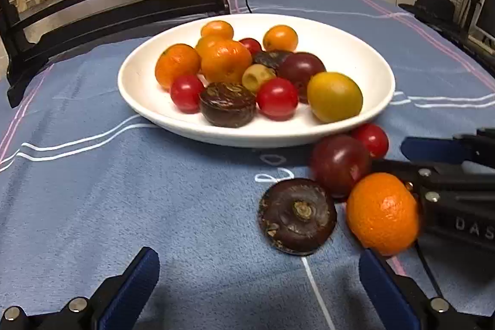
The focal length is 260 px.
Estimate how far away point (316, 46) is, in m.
0.282
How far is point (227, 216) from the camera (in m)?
0.151
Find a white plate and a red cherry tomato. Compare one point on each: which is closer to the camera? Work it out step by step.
White plate: pixel (344, 54), depth ~ 26.3 cm
Red cherry tomato: pixel (277, 97), depth ~ 18.0 cm
Comparison: 18.0 < 26.3
Answer: red cherry tomato
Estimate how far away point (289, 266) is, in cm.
13.4
